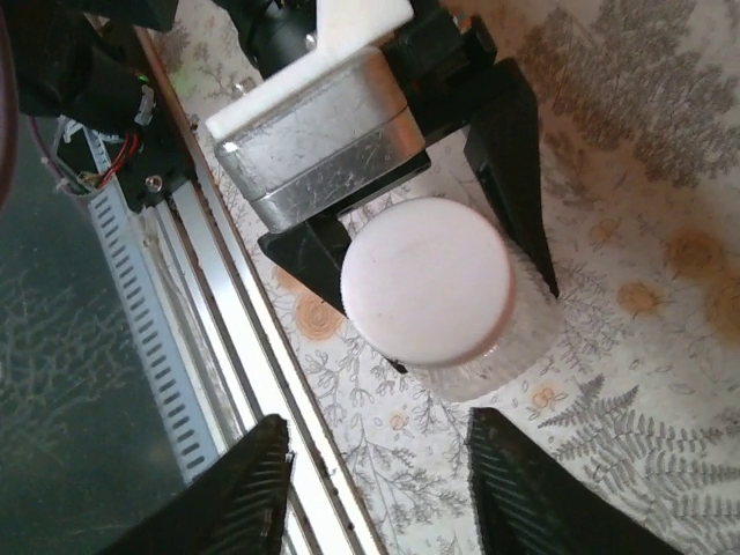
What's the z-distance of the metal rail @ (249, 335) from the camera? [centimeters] Its depth is about 34.9 centimeters.
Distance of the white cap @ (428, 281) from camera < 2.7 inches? No.
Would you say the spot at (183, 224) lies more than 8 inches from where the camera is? Yes.
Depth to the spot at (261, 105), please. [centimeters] The depth is 9.7 centimeters.
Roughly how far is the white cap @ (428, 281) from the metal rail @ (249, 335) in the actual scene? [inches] Straight line: 10.8 inches.
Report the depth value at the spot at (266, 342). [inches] The camera is 13.6 inches from the spot at (266, 342).
